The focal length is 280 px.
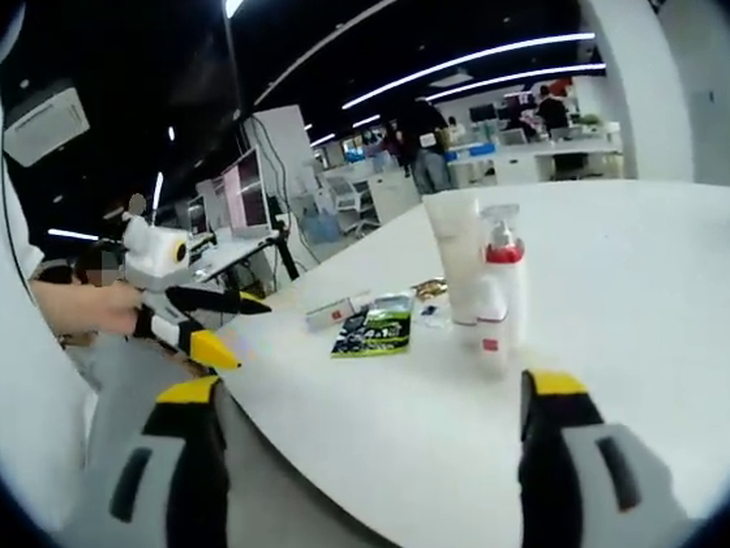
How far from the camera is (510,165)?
6.455ft

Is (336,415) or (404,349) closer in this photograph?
(336,415)

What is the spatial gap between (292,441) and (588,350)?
34.5cm

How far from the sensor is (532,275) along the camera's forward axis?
39.1 cm

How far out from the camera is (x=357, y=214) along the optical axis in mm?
3587

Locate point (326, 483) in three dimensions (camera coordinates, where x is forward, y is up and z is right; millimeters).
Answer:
(198, -197, -37)

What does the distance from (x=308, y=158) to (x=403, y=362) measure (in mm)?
4962

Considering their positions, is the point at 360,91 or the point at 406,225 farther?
the point at 360,91

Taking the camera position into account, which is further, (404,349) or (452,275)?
(404,349)

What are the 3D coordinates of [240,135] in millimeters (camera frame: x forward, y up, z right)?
(720, 432, -399)

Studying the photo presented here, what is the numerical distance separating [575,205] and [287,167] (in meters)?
4.639

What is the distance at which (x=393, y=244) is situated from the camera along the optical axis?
0.746m

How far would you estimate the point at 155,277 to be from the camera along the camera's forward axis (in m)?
0.218

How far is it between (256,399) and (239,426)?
51mm

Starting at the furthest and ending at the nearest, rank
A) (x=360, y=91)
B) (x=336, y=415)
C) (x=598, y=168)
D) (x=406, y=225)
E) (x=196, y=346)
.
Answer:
(x=360, y=91) → (x=598, y=168) → (x=406, y=225) → (x=336, y=415) → (x=196, y=346)

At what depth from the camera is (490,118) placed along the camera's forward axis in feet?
14.032

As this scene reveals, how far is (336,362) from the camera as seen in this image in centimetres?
36.9

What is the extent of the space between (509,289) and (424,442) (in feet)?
0.552

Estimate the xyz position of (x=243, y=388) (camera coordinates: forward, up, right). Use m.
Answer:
(0.361, -0.176, -0.185)

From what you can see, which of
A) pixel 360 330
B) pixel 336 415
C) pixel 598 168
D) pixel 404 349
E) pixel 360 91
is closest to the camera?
pixel 336 415

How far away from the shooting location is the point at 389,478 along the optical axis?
191 mm

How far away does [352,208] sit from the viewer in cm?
350.2

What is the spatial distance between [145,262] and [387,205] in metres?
3.025
